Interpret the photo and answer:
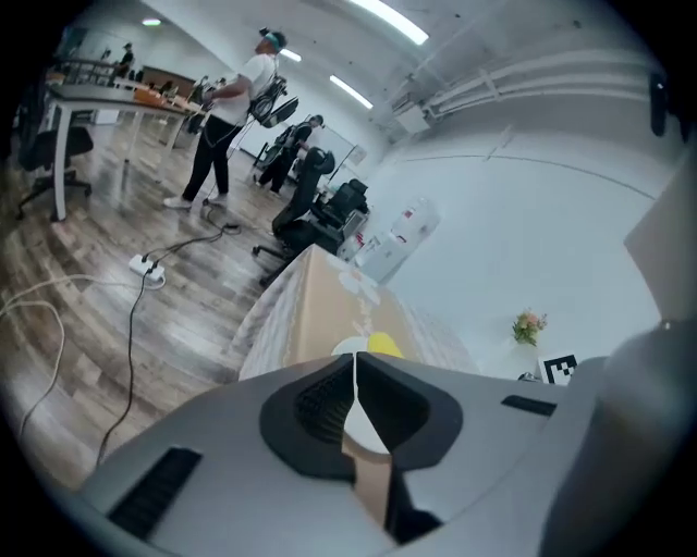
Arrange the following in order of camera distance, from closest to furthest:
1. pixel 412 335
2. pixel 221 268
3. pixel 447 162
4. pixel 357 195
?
pixel 412 335
pixel 221 268
pixel 447 162
pixel 357 195

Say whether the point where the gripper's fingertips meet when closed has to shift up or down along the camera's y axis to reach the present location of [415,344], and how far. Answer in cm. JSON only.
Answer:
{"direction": "down", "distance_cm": 12.3}

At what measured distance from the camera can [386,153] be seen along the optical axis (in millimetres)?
2654

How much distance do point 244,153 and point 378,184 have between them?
232.8cm

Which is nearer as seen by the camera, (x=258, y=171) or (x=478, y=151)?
(x=478, y=151)

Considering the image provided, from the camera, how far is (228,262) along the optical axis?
2.628 feet

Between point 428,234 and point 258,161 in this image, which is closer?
point 428,234

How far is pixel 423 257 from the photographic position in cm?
110.6

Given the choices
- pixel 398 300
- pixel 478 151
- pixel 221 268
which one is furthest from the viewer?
pixel 478 151

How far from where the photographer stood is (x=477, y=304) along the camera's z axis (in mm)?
673

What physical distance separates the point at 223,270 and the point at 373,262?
0.995m

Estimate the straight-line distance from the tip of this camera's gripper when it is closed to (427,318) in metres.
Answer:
0.544

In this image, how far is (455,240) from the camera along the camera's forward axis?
927 mm

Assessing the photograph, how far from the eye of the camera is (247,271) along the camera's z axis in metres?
0.857

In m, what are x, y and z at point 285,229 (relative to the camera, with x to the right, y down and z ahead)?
(-0.379, -0.248, 0.953)

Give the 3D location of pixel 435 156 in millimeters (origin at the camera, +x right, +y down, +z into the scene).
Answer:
(961, -1252, 1468)

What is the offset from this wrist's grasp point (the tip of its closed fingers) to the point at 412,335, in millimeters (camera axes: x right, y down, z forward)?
(151, 111, 263)

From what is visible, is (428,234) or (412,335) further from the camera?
(428,234)

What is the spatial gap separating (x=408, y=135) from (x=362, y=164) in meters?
0.970

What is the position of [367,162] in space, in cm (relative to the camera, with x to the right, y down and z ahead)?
(36.4, -197.7, 270.8)

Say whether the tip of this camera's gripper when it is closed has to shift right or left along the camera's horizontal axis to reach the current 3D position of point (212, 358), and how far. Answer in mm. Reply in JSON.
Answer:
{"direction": "left", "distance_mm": 476}

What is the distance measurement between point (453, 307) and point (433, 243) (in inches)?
19.31

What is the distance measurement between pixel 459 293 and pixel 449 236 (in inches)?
16.20

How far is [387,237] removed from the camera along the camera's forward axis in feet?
3.903

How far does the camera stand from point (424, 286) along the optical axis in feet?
3.258

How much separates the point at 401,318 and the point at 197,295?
79.8 centimetres

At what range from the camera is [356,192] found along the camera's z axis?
1833 mm
